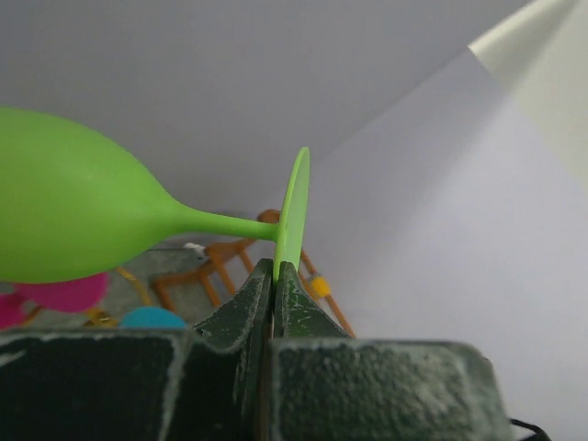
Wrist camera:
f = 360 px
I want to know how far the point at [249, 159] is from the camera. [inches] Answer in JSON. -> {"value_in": 30.9}
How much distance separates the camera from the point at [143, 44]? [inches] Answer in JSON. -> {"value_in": 16.6}
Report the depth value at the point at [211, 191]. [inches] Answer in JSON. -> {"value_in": 32.4}
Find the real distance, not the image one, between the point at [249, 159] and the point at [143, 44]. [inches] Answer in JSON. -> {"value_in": 14.9}
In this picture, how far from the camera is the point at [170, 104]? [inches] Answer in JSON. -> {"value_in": 20.9}
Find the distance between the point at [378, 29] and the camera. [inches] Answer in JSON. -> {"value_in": 24.4}
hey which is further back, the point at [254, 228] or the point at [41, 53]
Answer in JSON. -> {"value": "point at [41, 53]"}
